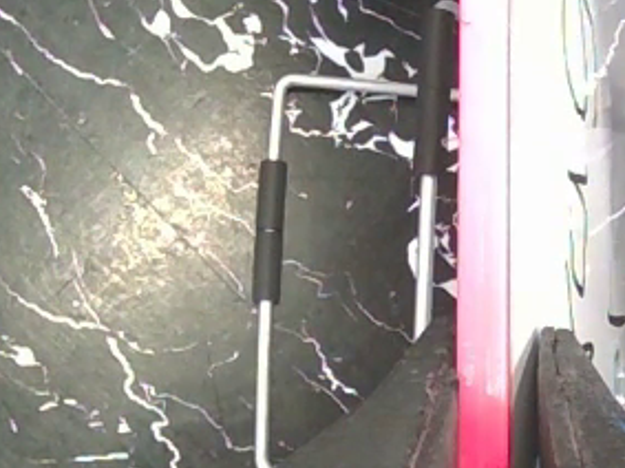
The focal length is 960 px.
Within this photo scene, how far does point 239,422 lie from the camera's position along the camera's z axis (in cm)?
36.4

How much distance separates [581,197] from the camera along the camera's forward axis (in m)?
0.183

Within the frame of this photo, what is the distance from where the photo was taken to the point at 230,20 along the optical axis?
1.252 feet

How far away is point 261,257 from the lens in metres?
0.371

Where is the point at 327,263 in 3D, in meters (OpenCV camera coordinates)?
(0.007, 0.011, 0.374)

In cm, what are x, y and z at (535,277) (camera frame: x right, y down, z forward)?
(3.0, 0.6, 12.8)

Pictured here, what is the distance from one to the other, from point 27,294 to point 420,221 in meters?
0.144

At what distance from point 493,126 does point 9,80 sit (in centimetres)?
28.8

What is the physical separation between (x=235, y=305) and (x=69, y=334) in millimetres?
57

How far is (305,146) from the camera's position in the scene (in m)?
0.379

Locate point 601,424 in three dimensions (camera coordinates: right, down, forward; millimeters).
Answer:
(30, 20, 95)

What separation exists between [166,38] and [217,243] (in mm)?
80

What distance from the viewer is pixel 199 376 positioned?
1.197ft

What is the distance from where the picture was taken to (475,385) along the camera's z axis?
0.112 metres

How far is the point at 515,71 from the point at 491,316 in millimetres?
31

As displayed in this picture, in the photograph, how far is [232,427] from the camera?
1.194 ft

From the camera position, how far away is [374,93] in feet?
1.259

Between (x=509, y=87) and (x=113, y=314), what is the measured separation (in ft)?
0.884

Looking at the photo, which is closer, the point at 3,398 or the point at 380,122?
the point at 3,398
